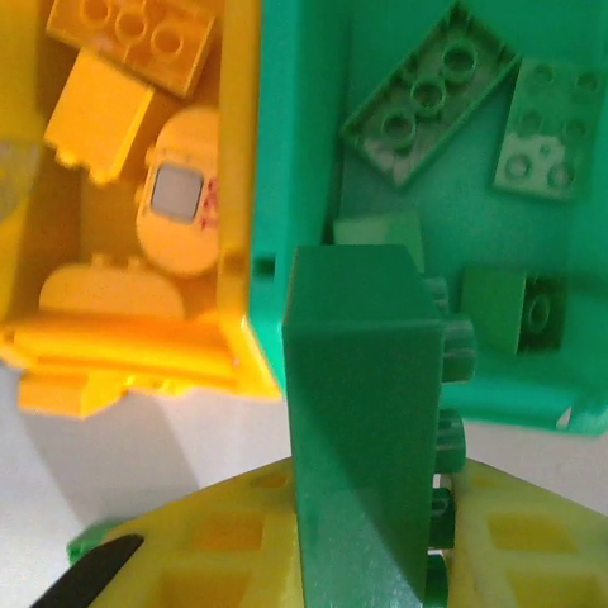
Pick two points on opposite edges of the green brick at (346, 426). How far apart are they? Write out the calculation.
Real size: about 1.9 cm
Opposite edges: (290, 426), (437, 426)
Apparent size = 437 - 290 = 147 px
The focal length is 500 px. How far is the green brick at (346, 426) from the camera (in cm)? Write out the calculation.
Distance from the camera = focal length * real size / apparent size = 500 * 1.9 / 147 = 6.5 cm
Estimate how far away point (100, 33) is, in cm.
19.5
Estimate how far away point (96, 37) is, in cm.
19.5
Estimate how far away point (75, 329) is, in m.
0.194
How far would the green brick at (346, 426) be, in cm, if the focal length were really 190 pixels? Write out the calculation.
Distance from the camera = focal length * real size / apparent size = 190 * 1.9 / 147 = 2.5 cm
